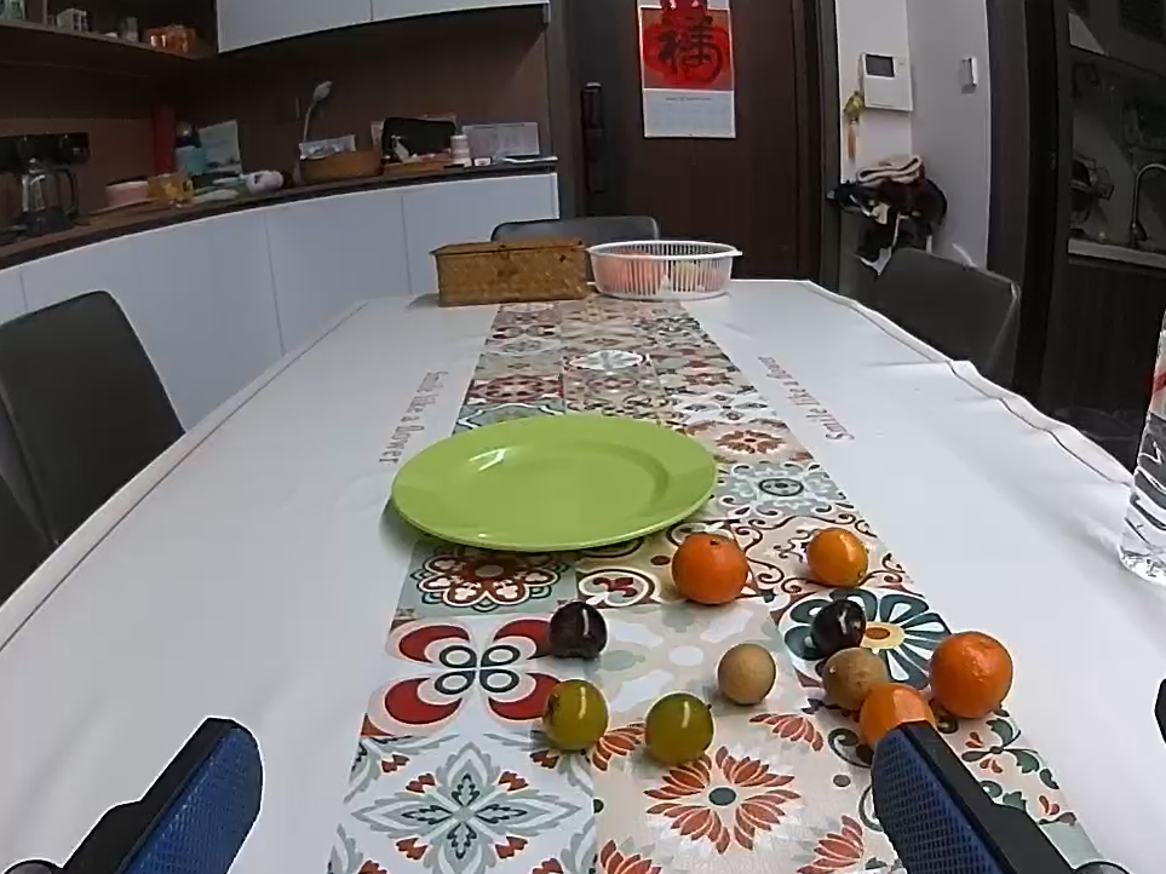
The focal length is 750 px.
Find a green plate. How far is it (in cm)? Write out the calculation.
Location: (578, 481)
Edges: (394, 483), (713, 483)
Span in pixels = 713 - 394 = 319 px
Physical span ~ 21.5 cm
Depth = focal length * physical span / span in pixels = 750 * 21.5 / 319 = 50.5 cm
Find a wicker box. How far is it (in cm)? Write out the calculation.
Location: (530, 268)
Edges: (438, 274), (586, 267)
Span in pixels = sqrt((586 - 438)**2 + (274 - 267)**2) = 148 px
Physical span ~ 25.0 cm
Depth = focal length * physical span / span in pixels = 750 * 25.0 / 148 = 126.7 cm
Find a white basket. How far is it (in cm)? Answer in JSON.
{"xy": [645, 268], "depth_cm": 116.0}
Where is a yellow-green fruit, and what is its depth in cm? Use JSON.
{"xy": [578, 709], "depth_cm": 28.8}
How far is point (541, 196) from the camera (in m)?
2.04
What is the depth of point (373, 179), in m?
2.01
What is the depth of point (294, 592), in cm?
41.7
